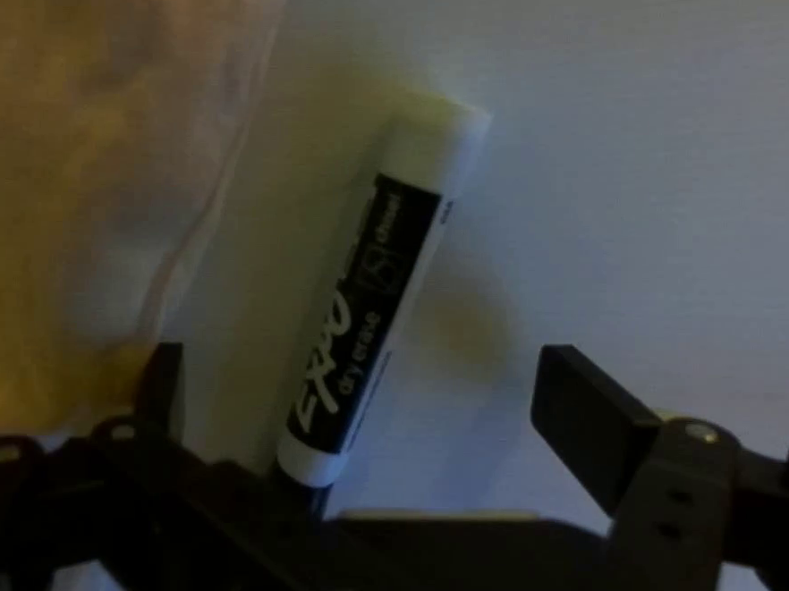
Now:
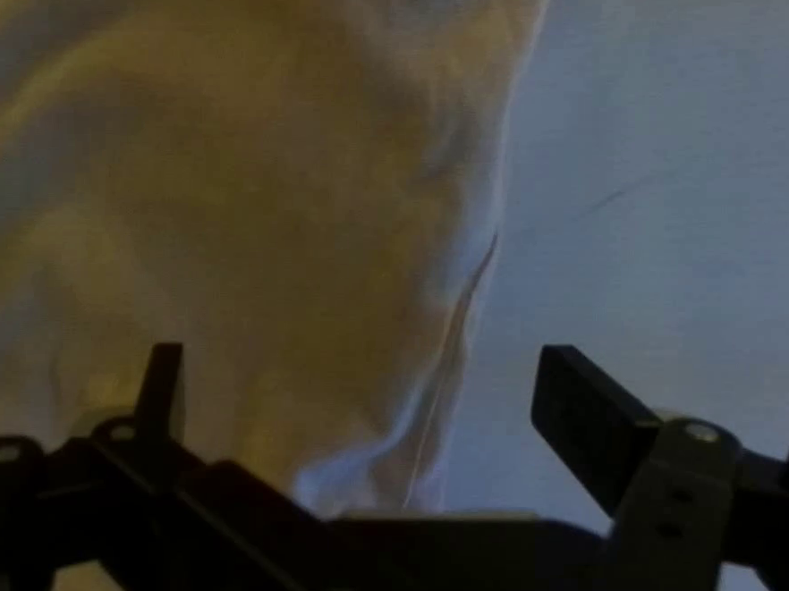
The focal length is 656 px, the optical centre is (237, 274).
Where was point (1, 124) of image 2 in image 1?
out of view
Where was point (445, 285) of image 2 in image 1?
[135, 234]
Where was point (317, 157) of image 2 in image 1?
out of view
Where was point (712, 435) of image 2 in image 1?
on the gripper
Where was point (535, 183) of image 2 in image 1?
[277, 145]
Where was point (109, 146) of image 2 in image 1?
out of view
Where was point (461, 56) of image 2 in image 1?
out of view
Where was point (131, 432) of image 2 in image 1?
on the gripper
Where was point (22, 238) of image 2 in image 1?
out of view
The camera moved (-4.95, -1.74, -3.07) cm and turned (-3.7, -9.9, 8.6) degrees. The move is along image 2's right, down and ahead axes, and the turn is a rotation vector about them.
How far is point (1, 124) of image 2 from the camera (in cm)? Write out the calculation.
In image 1: out of view, so can't triangulate
Estimated depth: about 17.4 cm
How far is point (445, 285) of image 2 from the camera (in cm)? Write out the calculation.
In image 1: (135, 234)
Lens distortion: small
Corrected for the turn = (135, 234) rotated by (3.7, 9.9, -8.6) degrees = (241, 199)
Shift in x = 241 - 445 = -204 px
Pixels from centre = 241 - 237 = 4 px
Depth = (focal length * move right - pixels from centre * move ahead) / shift = (656 * (-4.95) - 4 * (-3.07)) / (-204) = (-3247.2 - (-12.28)) / (-204) = -3234.92 / (-204) = 15.9 cm
